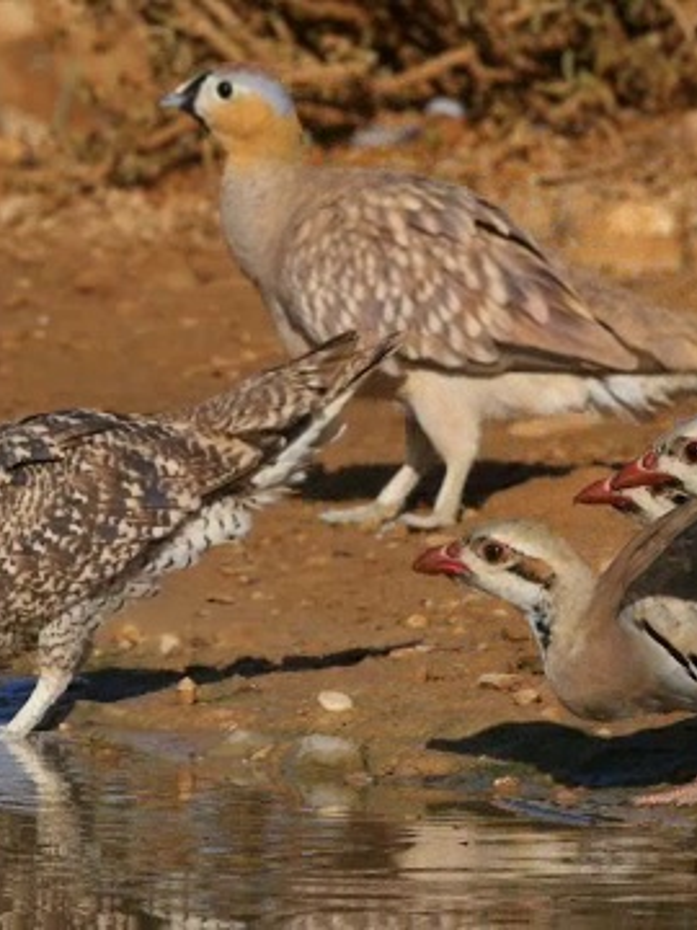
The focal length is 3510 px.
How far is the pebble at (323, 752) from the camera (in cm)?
949.2
